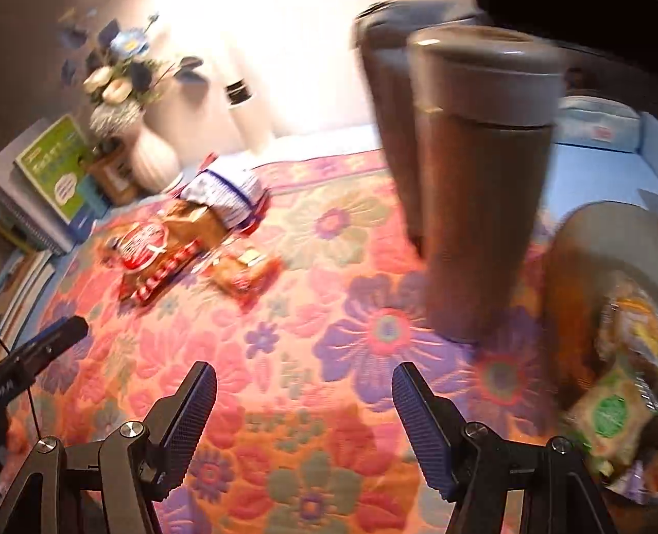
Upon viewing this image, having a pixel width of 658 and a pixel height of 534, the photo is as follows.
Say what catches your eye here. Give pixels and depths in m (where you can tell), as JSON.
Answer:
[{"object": "tall grey thermos", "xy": [478, 172], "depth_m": 0.121}, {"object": "amber glass plate", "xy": [575, 270]}]

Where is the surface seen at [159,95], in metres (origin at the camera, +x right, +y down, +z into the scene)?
(-0.284, -0.303, 0.431)

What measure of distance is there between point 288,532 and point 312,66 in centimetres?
57.2

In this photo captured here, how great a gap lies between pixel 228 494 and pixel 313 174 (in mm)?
367

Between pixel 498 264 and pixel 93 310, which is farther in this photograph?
pixel 93 310

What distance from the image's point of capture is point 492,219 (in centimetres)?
13.6

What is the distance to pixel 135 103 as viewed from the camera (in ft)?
1.347

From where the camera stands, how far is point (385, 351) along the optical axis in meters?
0.229

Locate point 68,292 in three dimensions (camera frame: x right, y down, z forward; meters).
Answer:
(-0.450, 0.038, 0.410)

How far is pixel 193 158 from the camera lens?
0.588m

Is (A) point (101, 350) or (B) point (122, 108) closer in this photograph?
(A) point (101, 350)

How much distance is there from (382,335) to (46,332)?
0.966ft

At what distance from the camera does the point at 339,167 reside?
39.7 cm

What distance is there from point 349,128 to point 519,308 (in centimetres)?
41.4

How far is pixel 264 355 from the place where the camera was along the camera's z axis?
10.04 inches

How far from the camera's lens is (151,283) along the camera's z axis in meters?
0.324

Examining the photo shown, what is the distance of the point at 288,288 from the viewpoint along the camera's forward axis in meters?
0.297

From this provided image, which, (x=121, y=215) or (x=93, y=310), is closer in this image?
(x=93, y=310)
